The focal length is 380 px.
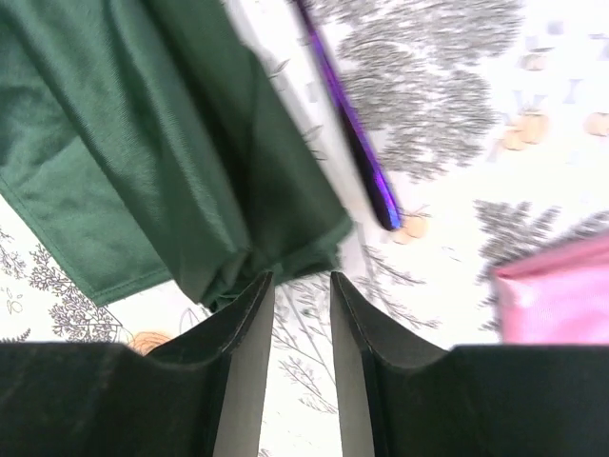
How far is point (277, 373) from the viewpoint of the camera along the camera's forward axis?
0.208 m

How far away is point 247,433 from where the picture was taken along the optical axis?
85 millimetres

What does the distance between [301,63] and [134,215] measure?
97 millimetres

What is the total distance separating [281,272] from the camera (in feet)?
0.563

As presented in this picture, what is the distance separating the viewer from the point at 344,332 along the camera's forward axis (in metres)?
0.095

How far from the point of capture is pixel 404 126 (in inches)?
6.05

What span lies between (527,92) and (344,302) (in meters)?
0.110

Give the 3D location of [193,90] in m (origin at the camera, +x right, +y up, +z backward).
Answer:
(-0.045, 0.057, -0.151)

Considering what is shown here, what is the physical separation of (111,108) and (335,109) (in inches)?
3.64

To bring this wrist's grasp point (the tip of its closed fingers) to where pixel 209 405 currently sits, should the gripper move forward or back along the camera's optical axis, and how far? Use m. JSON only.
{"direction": "back", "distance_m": 0.095}

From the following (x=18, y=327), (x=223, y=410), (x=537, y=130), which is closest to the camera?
(x=223, y=410)

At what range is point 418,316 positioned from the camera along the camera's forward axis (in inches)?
7.18

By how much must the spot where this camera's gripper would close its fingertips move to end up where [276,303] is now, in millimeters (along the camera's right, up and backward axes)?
(-13, -17, -43)

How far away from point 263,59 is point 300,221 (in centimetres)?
6.8

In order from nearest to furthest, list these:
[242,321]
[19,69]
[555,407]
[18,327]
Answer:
[555,407]
[242,321]
[19,69]
[18,327]

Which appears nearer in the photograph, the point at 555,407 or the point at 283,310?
the point at 555,407

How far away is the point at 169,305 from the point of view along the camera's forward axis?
7.98 inches

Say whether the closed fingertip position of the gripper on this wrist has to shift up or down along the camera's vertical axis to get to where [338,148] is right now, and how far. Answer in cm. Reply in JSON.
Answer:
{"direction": "up", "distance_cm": 5.5}

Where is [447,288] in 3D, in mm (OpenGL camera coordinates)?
(67, -26, -175)

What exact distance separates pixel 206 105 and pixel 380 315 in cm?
10.9

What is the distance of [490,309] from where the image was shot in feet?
0.576

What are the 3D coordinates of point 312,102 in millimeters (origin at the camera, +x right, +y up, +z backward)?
(3, 54, -156)

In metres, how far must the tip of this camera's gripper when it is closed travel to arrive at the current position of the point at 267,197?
0.039

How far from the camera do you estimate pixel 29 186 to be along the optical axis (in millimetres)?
190

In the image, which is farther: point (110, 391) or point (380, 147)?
point (380, 147)

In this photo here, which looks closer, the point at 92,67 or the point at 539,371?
the point at 539,371

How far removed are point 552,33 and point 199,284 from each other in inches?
6.45
